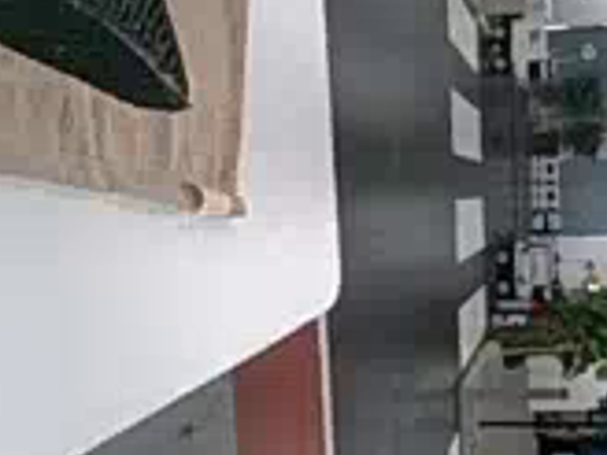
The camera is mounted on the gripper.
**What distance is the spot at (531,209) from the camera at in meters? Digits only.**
9.79

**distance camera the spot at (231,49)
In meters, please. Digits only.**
0.55

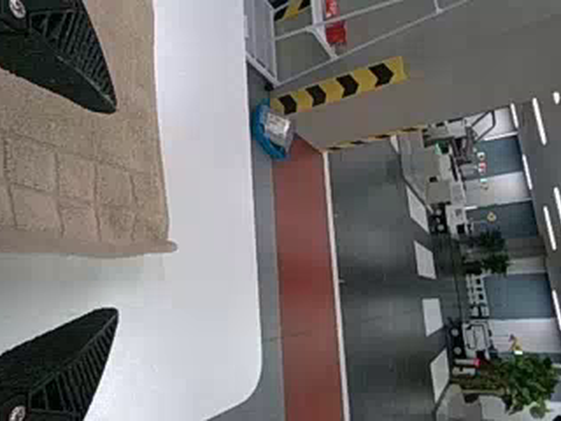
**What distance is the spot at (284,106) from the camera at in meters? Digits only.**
2.33

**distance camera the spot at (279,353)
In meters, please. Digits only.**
2.00

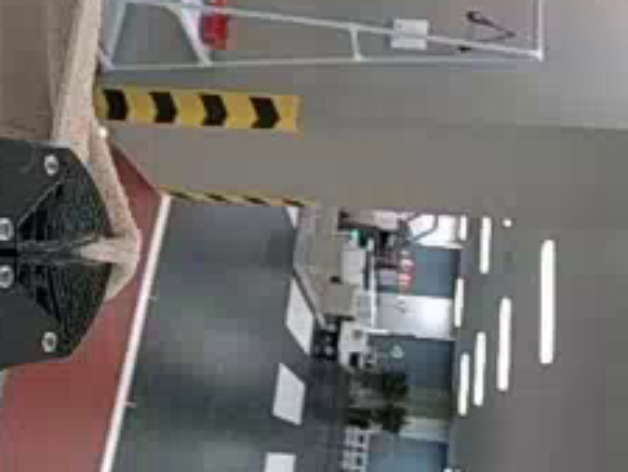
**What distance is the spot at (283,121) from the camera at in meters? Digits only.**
2.15

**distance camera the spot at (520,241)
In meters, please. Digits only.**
7.82

